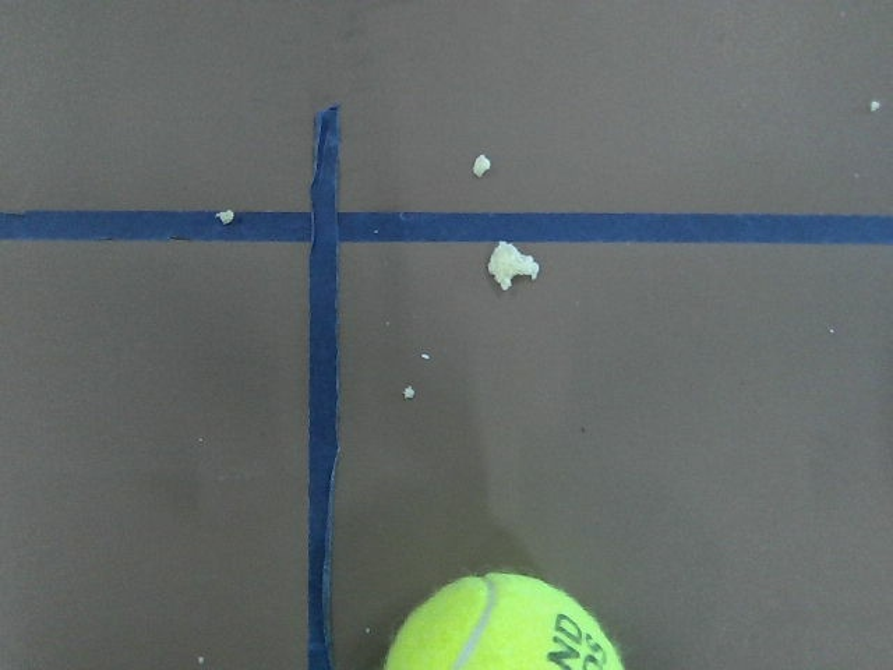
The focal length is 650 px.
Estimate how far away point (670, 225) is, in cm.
21.8
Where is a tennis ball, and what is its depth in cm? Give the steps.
Position in the image: (500, 620)
Edge pixels: (405, 621), (596, 621)
Size in pixels = 596 − 405 = 191 px
Actual size ≈ 5.4 cm
Distance from the camera = focal length × actual size / size in pixels = 650 × 5.4 / 191 = 18.4 cm
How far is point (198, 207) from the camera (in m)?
0.21
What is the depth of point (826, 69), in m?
0.22
